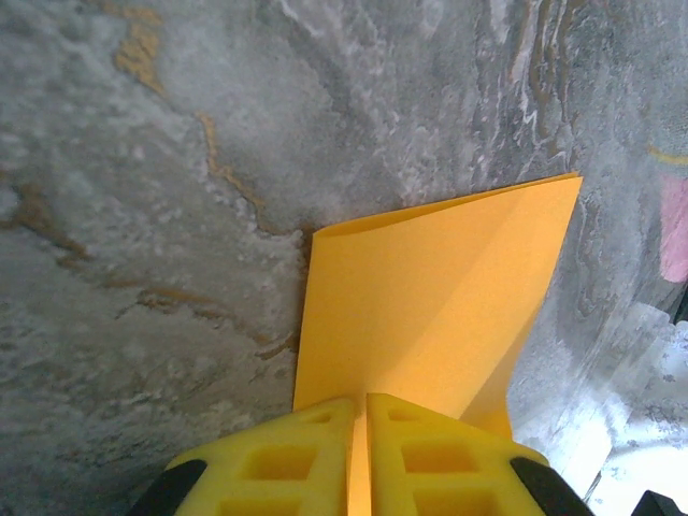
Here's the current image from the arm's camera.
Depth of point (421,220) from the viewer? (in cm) 8.1cm
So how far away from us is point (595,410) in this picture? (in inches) 13.0in
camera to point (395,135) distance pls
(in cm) 6.9cm
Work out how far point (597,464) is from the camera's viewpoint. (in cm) 53.3cm
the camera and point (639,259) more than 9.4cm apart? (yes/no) Yes
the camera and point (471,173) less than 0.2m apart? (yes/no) Yes
